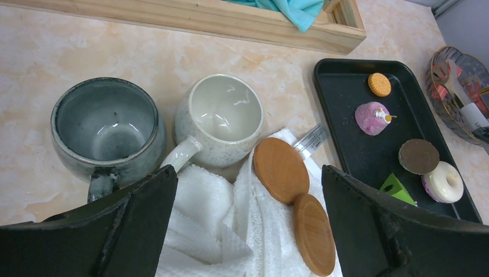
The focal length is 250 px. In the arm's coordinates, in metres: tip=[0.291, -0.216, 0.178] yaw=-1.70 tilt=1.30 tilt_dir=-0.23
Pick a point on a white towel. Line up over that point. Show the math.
White towel: pixel (207, 231)
Going straight down, the gripper lands at: (213, 198)
Error right in the image ≈ -0.004 m
Error up in the image ≈ -0.029 m
Image right, in the arm's axes = (cos(yaw), sin(yaw)) = (cos(-1.70), sin(-1.70)) = (-0.129, -0.992)
Image up, in the arm's axes = (-sin(yaw), cos(yaw)) = (0.992, -0.129)
Move = error right * image right + error up * image up = -0.004 * (-0.129, -0.992) + (-0.029) * (0.992, -0.129) = (-0.028, 0.008) m
Goal = tip + move = (0.291, -0.216) + (-0.028, 0.008) = (0.263, -0.208) m
Distance to move = sqrt((-0.028)^2 + 0.008^2) = 0.029 m
Lined up before moving (within 0.02 m)? 0.029 >= 0.02, so no
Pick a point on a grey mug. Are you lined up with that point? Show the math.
Grey mug: pixel (106, 124)
Going straight down, the gripper lands at: (213, 198)
Error right in the image ≈ -0.115 m
Error up in the image ≈ 0.082 m
Image right, in the arm's axes = (cos(yaw), sin(yaw)) = (cos(-1.70), sin(-1.70)) = (-0.129, -0.992)
Image up, in the arm's axes = (-sin(yaw), cos(yaw)) = (0.992, -0.129)
Move = error right * image right + error up * image up = -0.115 * (-0.129, -0.992) + 0.082 * (0.992, -0.129) = (0.096, 0.104) m
Goal = tip + move = (0.291, -0.216) + (0.096, 0.104) = (0.387, -0.112) m
Distance to move = sqrt(0.096^2 + 0.104^2) = 0.142 m
Lined up (within 0.02 m)? 0.142 >= 0.02, so no
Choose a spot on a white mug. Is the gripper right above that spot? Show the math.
White mug: pixel (222, 118)
Going straight down, the gripper lands at: (213, 198)
Error right in the image ≈ 0.015 m
Error up in the image ≈ 0.112 m
Image right, in the arm's axes = (cos(yaw), sin(yaw)) = (cos(-1.70), sin(-1.70)) = (-0.129, -0.992)
Image up, in the arm's axes = (-sin(yaw), cos(yaw)) = (0.992, -0.129)
Move = error right * image right + error up * image up = 0.015 * (-0.129, -0.992) + 0.112 * (0.992, -0.129) = (0.109, -0.029) m
Goal = tip + move = (0.291, -0.216) + (0.109, -0.029) = (0.400, -0.245) m
Distance to move = sqrt(0.109^2 + (-0.029)^2) = 0.113 m
Lined up (within 0.02 m)? 0.113 >= 0.02, so no
